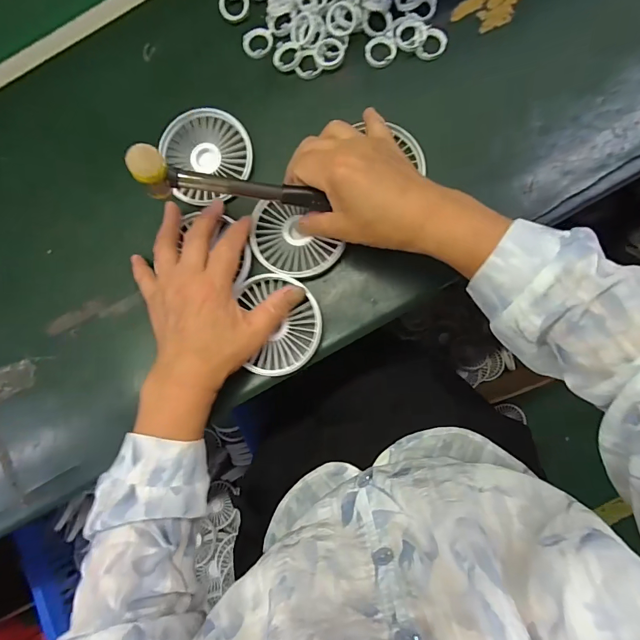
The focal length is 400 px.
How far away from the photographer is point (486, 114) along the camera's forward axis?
1.189 ft

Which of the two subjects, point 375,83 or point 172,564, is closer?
point 172,564

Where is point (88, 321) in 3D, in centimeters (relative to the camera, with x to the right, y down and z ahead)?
(-21.8, 0.2, 37.6)

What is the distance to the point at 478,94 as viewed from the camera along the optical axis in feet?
1.193

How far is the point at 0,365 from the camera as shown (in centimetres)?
38.3

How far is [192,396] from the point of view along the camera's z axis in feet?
1.017

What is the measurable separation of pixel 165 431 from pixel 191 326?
83 mm

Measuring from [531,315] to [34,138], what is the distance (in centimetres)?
49.4

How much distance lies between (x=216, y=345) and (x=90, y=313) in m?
0.151

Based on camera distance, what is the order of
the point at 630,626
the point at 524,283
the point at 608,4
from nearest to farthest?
the point at 630,626, the point at 524,283, the point at 608,4

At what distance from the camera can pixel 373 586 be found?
24.5cm

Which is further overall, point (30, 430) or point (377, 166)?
point (30, 430)

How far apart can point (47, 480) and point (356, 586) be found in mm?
293

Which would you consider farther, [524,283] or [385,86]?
[385,86]

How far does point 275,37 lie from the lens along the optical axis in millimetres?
380

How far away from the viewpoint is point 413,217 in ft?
0.916

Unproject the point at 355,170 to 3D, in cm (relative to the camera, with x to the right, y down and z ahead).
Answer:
(2.5, -10.6, 28.3)

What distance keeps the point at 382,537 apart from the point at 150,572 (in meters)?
0.171

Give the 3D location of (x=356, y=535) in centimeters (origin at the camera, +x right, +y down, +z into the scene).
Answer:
(2.7, 15.8, 29.2)

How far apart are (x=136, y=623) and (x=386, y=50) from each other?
1.634 ft

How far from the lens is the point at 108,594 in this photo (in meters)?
0.282

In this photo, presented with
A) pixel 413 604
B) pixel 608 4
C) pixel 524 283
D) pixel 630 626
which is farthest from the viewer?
pixel 608 4

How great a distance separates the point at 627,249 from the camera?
0.499 m
